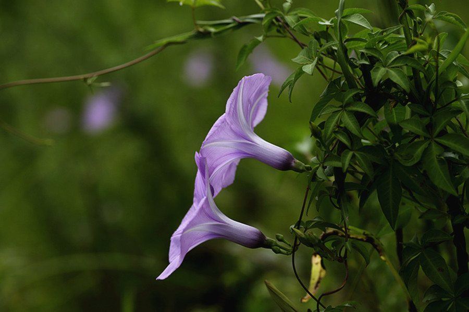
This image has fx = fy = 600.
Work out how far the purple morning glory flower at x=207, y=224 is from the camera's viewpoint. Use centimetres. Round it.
29
